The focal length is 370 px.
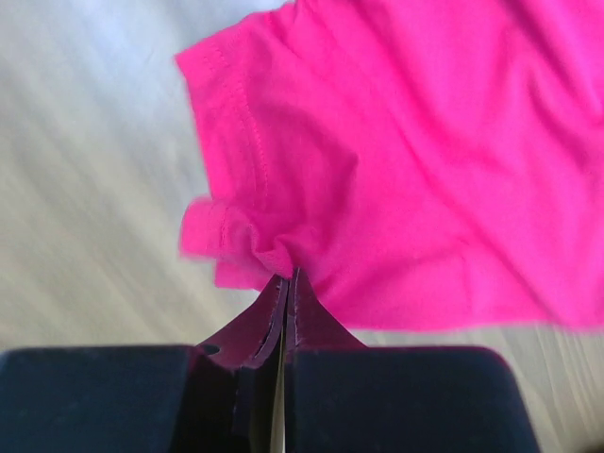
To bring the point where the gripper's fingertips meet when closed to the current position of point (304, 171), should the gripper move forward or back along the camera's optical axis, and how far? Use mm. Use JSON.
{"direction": "forward", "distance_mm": 51}

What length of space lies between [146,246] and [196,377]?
19.8cm

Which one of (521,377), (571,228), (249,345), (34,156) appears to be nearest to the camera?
(249,345)

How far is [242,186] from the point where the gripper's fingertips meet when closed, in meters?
0.074

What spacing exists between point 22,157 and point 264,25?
0.143 m

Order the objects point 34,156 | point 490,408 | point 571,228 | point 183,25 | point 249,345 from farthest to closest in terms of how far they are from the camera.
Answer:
point 571,228 > point 34,156 > point 183,25 > point 249,345 > point 490,408

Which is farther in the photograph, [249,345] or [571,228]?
[571,228]

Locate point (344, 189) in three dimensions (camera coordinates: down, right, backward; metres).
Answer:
(-0.022, 0.022, -0.201)

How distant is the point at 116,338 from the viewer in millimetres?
239

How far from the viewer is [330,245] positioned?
20.7 centimetres

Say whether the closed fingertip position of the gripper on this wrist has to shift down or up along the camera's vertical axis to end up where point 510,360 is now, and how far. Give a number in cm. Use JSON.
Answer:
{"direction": "down", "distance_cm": 7.3}

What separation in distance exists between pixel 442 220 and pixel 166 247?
0.525ft

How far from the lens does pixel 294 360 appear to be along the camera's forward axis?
33 mm

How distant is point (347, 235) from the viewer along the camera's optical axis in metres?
0.206

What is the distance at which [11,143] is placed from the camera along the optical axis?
0.625 feet

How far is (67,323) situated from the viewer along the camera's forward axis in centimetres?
23.3

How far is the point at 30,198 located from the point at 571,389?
0.379m

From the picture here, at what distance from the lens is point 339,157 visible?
195 millimetres

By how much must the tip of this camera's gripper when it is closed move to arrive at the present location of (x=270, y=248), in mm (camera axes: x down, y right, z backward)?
(-9, -13, -53)

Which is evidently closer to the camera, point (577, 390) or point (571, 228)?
point (571, 228)

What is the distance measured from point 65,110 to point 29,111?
0.70 inches

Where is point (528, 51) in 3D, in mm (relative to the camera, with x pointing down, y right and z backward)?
(-88, 112, -183)

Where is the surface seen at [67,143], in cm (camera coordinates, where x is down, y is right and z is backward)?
(-4.4, -12.3, -19.2)

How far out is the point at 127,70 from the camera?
180 millimetres

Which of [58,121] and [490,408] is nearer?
[490,408]

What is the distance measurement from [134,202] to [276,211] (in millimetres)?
78

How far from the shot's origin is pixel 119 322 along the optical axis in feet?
0.769
